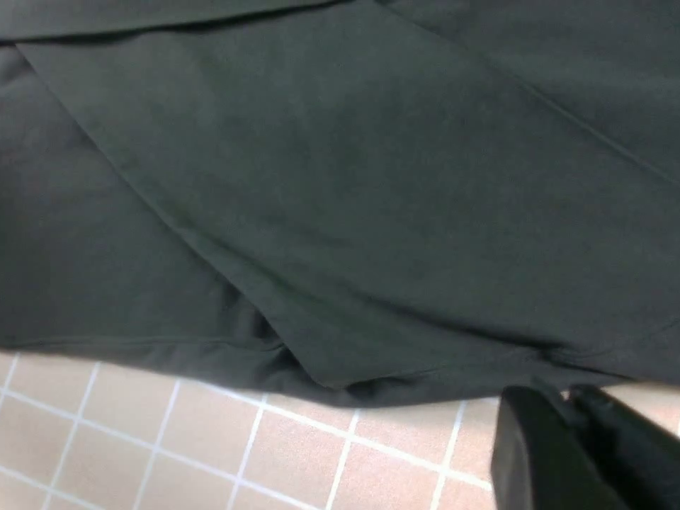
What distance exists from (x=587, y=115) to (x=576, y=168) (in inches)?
1.13

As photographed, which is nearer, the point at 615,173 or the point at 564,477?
the point at 564,477

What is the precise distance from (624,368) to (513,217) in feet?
0.293

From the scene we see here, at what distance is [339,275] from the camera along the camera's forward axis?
340 mm

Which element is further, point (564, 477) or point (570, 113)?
point (570, 113)

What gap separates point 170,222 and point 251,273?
0.183ft

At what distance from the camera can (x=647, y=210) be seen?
323 millimetres

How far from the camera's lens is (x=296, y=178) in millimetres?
356

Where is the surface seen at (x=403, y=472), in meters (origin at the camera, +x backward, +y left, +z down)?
(-0.314, -0.031, 0.106)

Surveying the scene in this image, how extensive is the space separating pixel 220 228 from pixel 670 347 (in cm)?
23.3

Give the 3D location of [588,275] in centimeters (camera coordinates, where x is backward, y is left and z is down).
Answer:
(-32.1, -12.1, 1.0)

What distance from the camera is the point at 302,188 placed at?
354mm

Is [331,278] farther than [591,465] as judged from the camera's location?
Yes

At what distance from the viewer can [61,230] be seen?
0.372m

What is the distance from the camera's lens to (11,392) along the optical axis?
355mm

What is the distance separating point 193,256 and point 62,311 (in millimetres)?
82

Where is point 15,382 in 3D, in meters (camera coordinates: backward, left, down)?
(-0.356, 0.183, 0.072)

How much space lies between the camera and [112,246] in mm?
365

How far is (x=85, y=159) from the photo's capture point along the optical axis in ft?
1.246

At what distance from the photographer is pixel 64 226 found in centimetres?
37.3

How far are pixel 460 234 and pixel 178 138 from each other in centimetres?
17.0
